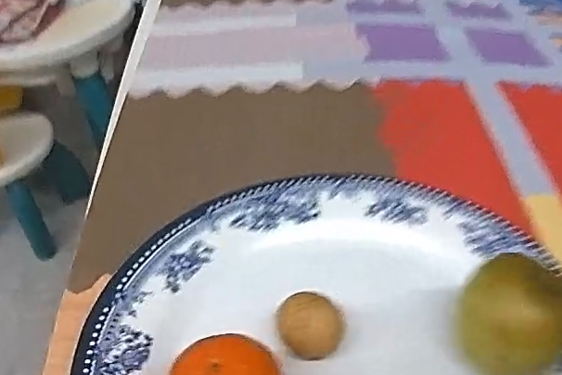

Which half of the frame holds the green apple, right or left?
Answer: right
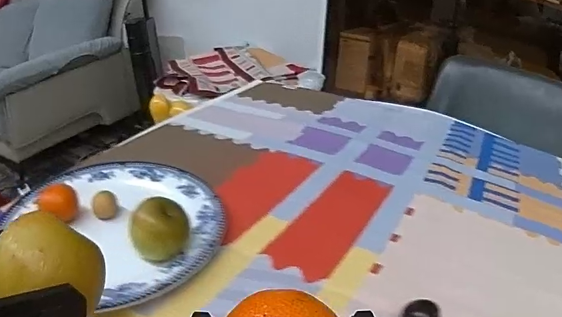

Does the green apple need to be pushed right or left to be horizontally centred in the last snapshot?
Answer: right
